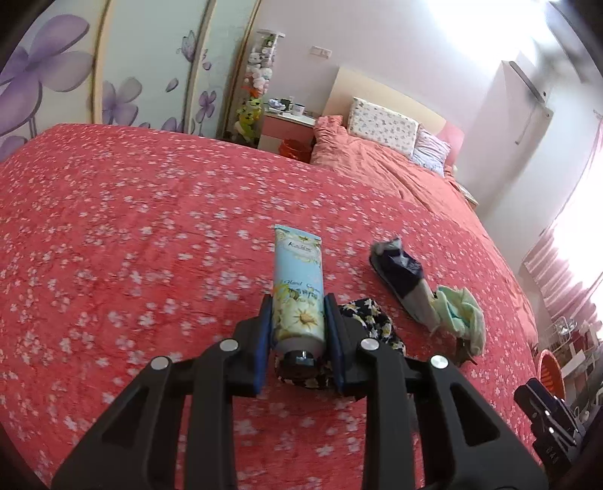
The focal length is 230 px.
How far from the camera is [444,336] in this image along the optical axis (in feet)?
0.68

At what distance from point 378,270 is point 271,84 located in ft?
6.84

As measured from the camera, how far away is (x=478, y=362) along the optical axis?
0.644 ft

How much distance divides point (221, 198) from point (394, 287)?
21.1cm

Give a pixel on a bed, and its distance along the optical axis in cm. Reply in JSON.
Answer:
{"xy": [132, 234], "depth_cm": 17.4}

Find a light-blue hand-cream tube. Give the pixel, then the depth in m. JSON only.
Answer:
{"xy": [298, 275], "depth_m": 0.120}

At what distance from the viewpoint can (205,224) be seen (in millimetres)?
214

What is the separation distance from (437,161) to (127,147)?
231.8cm

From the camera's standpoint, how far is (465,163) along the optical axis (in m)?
2.04

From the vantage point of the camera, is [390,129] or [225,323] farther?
[390,129]

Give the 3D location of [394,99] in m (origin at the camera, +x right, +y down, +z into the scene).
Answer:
(0.831, -1.314, 1.639)

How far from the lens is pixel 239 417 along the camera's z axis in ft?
0.36

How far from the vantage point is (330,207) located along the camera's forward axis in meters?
0.31

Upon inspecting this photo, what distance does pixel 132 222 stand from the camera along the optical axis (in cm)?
18.3

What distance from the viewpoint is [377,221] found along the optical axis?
32.6cm

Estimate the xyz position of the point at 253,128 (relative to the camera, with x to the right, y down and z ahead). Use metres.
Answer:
(-0.419, -1.027, 1.803)

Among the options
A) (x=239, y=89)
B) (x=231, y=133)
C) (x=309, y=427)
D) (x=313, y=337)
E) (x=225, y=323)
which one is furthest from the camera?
(x=231, y=133)

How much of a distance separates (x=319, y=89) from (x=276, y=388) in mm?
2170

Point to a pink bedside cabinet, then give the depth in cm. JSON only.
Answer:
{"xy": [286, 130], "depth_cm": 167.5}

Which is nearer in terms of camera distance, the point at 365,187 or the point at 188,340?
the point at 188,340
